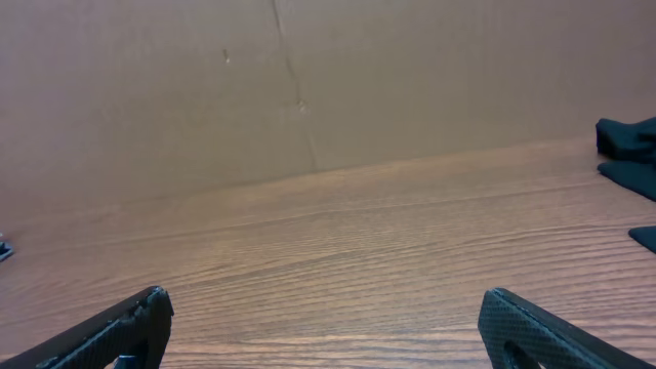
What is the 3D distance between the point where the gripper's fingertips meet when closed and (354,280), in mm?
283

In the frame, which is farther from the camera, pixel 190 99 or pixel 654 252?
pixel 190 99

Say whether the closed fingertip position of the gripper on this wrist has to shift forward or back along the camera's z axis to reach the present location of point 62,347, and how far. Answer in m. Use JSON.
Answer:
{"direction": "back", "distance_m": 0.035}

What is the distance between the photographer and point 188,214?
601 mm

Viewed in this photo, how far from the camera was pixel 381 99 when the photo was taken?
0.574 metres

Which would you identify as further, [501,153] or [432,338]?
[501,153]

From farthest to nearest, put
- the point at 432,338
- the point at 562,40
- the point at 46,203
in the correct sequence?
1. the point at 46,203
2. the point at 562,40
3. the point at 432,338

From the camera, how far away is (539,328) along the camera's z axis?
7.0 cm

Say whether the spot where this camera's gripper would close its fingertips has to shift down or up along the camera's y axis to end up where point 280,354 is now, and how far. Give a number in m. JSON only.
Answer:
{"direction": "down", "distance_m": 0.120}

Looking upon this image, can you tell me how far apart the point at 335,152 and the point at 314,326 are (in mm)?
365

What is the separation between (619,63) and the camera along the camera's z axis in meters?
0.520

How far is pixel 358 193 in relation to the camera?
54.3 cm

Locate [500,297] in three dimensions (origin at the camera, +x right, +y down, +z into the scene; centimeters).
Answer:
(4.6, 3.0, 8.6)

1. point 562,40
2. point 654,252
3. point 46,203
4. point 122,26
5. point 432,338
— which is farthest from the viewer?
point 46,203

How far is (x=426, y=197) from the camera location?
19.27 inches

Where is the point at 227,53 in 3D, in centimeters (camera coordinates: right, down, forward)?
(-16.4, -21.6, 55.4)

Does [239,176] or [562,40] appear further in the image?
[239,176]

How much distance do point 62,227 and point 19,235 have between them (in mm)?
93

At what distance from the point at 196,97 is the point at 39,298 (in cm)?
38.0

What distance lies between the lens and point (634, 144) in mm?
433

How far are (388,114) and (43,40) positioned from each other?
0.606 m

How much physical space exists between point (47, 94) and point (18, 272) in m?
0.317

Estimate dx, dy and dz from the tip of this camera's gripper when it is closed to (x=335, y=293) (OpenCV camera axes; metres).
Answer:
(0.012, 0.083, 0.260)

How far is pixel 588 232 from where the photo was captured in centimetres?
35.6

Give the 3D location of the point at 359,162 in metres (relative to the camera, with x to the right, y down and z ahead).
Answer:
(0.065, -0.039, 0.632)

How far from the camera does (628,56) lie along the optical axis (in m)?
0.515

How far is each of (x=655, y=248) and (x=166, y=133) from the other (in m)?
0.712
